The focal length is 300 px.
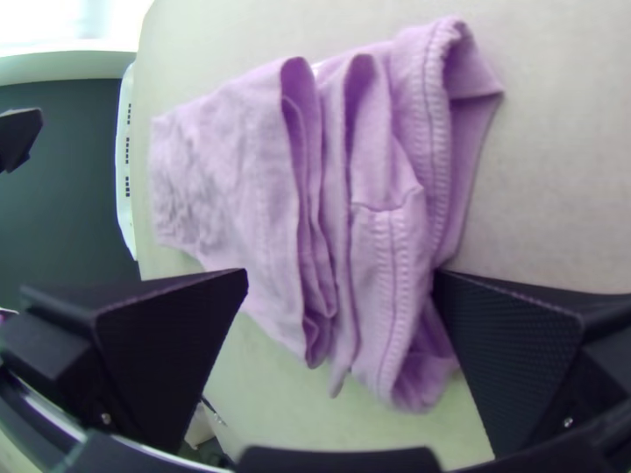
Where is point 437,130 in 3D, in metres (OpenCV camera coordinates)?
(0.037, -0.032, 0.081)

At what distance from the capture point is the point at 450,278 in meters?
0.092

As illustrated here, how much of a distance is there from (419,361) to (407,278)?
0.158ft

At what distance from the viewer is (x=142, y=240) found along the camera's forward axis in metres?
0.601

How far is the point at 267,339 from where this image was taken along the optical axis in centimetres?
22.7

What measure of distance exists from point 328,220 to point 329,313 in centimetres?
4.2

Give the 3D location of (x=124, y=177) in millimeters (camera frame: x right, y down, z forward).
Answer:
(-733, -200, 967)

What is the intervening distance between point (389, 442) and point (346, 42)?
0.227 metres

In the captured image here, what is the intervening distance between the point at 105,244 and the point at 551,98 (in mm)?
1760

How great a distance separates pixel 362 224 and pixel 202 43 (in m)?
0.260

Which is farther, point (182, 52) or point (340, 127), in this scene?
point (182, 52)

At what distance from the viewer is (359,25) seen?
0.111m

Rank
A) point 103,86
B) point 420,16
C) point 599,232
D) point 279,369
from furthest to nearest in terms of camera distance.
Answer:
1. point 103,86
2. point 279,369
3. point 420,16
4. point 599,232

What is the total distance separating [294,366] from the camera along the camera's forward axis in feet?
0.685

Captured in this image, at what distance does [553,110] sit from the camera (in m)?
0.066

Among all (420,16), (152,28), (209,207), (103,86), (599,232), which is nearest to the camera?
(599,232)

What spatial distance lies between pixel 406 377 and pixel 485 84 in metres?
0.113

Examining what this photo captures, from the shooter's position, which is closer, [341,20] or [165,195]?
[341,20]

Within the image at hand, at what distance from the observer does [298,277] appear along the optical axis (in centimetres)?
12.2

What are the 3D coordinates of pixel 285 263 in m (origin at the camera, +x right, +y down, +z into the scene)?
(-0.012, 0.011, 0.124)

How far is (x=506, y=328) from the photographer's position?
6.0cm

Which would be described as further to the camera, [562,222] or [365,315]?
[365,315]

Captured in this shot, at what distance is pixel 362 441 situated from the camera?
0.567ft
